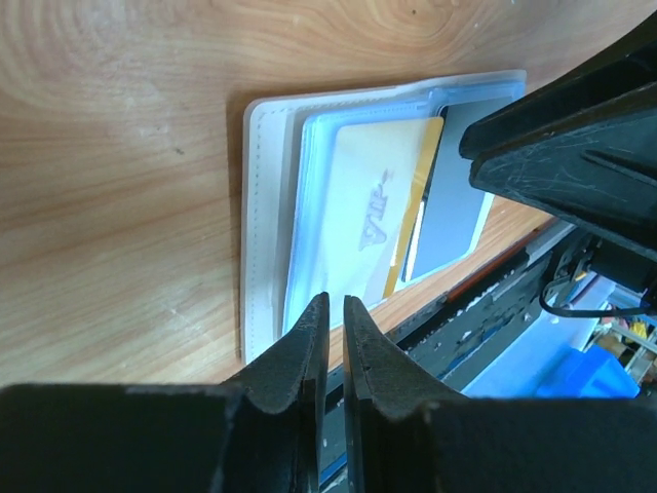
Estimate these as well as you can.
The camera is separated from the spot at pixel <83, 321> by one hundred twenty-one millimetres.
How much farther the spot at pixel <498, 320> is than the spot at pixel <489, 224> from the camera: one hundred three millimetres.
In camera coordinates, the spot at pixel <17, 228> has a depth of one hundred millimetres.
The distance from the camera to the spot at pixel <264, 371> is eighty-three millimetres.
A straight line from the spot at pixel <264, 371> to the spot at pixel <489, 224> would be two hundred twenty-three millimetres long.
